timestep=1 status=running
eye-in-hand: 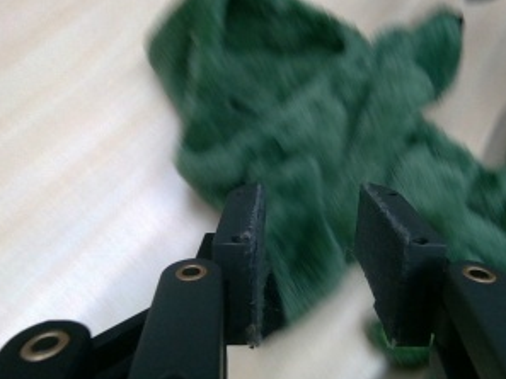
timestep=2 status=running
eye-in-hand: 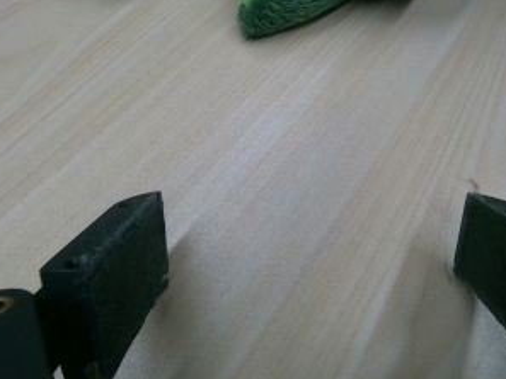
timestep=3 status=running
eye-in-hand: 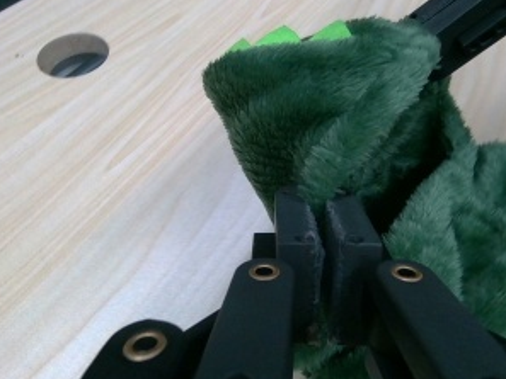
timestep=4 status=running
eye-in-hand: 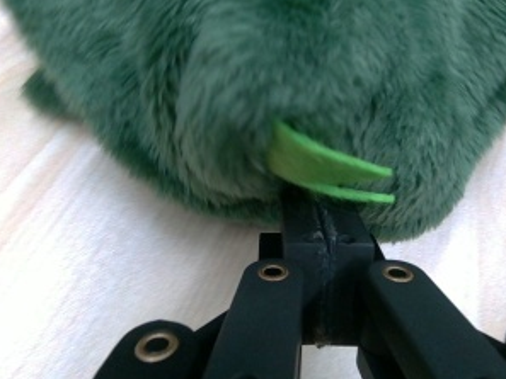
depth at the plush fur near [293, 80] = 8.5 cm
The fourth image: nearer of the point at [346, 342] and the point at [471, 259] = the point at [346, 342]
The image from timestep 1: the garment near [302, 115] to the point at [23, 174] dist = 14.3 cm
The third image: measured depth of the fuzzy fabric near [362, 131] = 9.1 cm
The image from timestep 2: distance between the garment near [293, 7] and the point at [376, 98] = 4.7 cm
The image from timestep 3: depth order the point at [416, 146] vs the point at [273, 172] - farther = the point at [416, 146]
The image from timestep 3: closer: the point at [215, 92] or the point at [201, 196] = the point at [215, 92]
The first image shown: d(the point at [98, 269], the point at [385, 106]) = 15.7 cm
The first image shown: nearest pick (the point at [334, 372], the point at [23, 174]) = the point at [334, 372]
